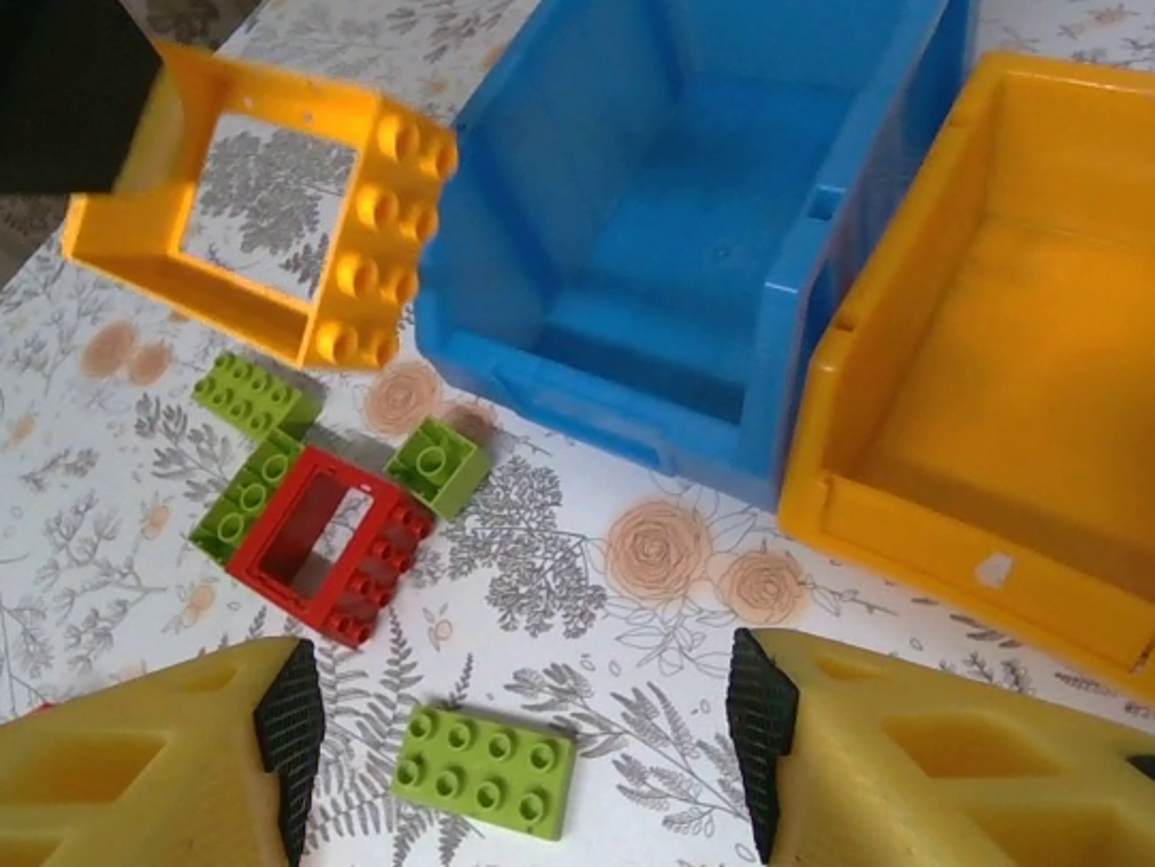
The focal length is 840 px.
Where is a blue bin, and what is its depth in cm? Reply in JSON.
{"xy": [694, 142], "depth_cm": 42.2}
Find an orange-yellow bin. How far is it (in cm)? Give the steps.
Pixel: (993, 438)
Edge pixels: (985, 58), (985, 618)
Size in the image = 618 - 58 = 560 px
True size: about 18.9 cm
Depth = focal length * true size / size in the image = 840 * 18.9 / 560 = 28.3 cm
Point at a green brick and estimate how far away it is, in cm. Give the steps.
Pixel: (240, 391)
Edge pixels: (241, 428), (271, 374)
Size in the image = sqrt((271 - 241)^2 + (428 - 374)^2) = 62 px
True size: about 3.0 cm
Depth = focal length * true size / size in the image = 840 * 3.0 / 62 = 40.6 cm
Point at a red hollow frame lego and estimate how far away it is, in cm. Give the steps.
Pixel: (396, 524)
Edge pixels: (291, 612), (374, 475)
Size in the image = sqrt((374 - 291)^2 + (612 - 475)^2) = 160 px
True size: about 6.2 cm
Depth = focal length * true size / size in the image = 840 * 6.2 / 160 = 32.5 cm
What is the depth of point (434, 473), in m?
0.351
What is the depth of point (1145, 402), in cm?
28.6
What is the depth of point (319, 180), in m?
0.519
